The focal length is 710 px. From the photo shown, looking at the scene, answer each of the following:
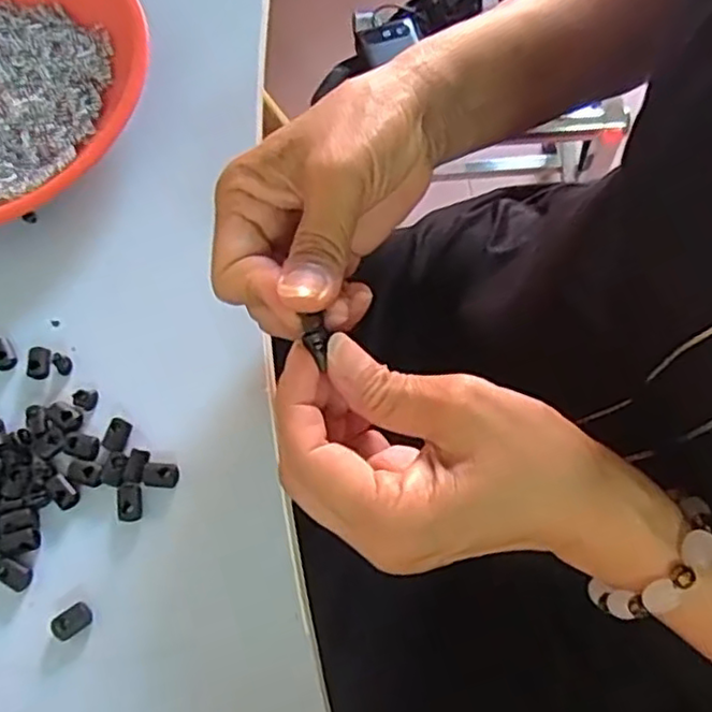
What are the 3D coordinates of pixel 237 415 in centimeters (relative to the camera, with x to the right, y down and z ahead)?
(-5.5, 2.8, 32.9)

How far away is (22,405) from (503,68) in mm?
272

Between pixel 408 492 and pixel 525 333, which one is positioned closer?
pixel 408 492

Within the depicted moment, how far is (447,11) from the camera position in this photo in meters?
0.84

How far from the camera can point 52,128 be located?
0.39 meters

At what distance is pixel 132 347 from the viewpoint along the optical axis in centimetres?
34.9

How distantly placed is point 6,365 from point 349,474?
0.669 ft

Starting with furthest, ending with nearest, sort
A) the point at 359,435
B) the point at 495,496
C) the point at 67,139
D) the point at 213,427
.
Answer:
the point at 67,139 → the point at 213,427 → the point at 359,435 → the point at 495,496

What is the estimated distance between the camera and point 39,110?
1.284 feet

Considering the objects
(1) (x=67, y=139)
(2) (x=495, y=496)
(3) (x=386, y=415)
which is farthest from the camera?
(1) (x=67, y=139)

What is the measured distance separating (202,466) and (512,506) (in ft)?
0.48

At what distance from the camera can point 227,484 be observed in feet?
1.04

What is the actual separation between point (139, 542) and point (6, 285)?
0.15 metres

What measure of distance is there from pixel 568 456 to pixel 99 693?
20.9 cm

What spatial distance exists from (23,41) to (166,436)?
10.26 inches

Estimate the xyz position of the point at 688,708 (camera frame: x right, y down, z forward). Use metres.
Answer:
(0.208, 0.221, 0.449)

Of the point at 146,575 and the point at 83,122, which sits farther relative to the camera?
the point at 83,122

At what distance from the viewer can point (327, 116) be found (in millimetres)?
271

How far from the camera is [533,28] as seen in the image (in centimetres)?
31.7

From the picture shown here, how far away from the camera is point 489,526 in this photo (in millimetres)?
236

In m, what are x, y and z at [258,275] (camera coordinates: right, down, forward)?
(-0.038, -0.031, 0.270)

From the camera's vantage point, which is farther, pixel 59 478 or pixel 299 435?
pixel 59 478

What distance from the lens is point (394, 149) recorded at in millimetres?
272
